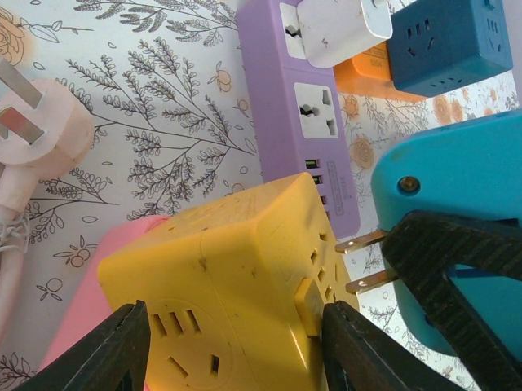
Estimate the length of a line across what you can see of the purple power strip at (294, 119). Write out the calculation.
True size ≈ 5.5 cm
Endpoints: (256, 126), (339, 111)
Size in pixels = √((339 − 256)² + (126 − 111)²) = 84 px
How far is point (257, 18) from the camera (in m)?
0.213
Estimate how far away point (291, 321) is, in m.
0.086
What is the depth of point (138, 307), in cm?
8.9
